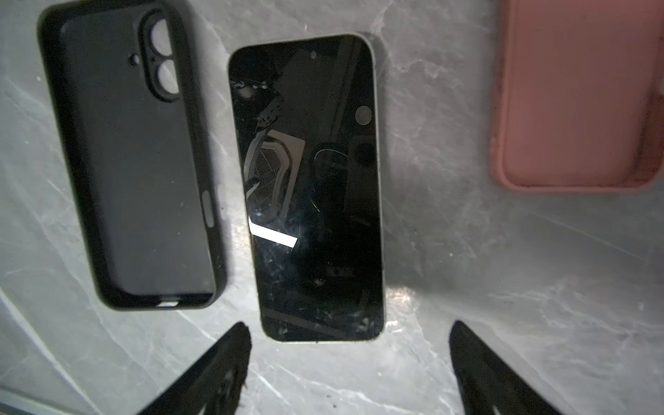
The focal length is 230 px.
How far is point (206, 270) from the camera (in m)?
0.136
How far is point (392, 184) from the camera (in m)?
0.123
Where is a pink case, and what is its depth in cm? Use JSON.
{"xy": [577, 128], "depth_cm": 11.1}
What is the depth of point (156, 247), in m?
0.136
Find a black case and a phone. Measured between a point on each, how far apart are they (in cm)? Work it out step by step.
Black case: pixel (135, 149), depth ~ 12.8 cm
Phone: pixel (303, 88), depth ~ 11.2 cm
Difference across the image ~ 9.9 cm
Depth difference = 12.8 - 11.2 = 1.6 cm
Distance = sqrt(difference across the image**2 + depth difference**2) = sqrt(9.9**2 + 1.6**2) = 10.0 cm
